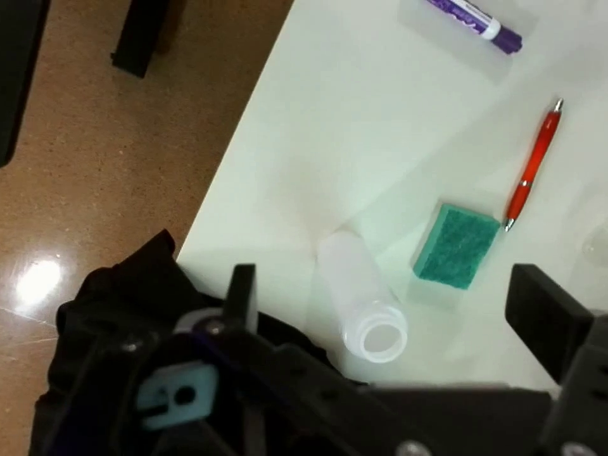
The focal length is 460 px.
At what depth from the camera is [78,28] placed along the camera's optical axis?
106.2 cm

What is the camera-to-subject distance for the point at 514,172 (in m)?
0.481

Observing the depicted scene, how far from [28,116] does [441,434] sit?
1.276 m

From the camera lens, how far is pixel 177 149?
3.899 ft

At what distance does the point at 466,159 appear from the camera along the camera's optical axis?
0.471m

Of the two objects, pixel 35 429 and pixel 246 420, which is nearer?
pixel 246 420

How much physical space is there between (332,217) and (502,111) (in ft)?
0.635

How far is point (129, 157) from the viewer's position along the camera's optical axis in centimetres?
117.8

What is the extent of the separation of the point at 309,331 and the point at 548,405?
1.446 ft

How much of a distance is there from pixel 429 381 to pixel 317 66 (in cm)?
38.8

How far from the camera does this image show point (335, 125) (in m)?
0.446

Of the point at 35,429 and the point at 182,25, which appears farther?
the point at 182,25

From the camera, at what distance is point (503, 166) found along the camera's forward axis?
47.8cm

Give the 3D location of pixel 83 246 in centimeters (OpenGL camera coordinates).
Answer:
(-59.4, -5.0, -123.7)

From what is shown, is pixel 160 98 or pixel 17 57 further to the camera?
pixel 160 98

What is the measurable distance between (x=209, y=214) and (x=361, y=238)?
15.9 cm

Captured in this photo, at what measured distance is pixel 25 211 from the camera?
1.184 meters

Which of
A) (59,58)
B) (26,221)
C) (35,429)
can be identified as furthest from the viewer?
(26,221)

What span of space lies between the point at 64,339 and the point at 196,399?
0.441m

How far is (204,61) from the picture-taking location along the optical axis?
44.08 inches

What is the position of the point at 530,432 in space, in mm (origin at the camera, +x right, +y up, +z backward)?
(41, -37, -85)

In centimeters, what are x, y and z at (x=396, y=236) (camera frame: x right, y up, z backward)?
(9.7, -0.9, -49.4)

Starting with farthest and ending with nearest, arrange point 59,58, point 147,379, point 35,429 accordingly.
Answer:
point 59,58, point 35,429, point 147,379
